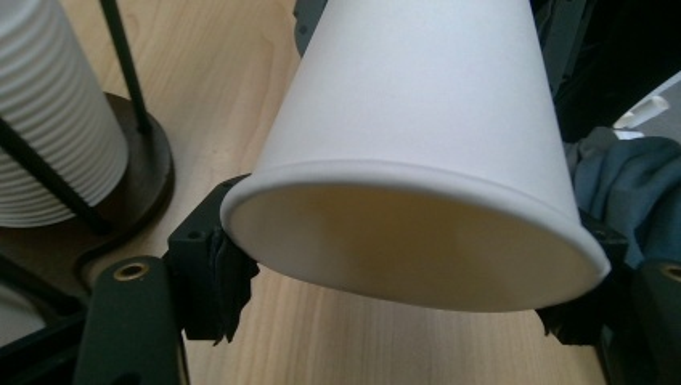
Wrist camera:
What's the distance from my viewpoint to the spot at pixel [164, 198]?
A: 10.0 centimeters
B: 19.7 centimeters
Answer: B
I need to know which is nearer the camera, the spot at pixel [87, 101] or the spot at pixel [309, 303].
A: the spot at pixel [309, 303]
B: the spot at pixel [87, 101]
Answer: B
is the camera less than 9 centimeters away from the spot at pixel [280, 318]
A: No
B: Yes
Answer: A
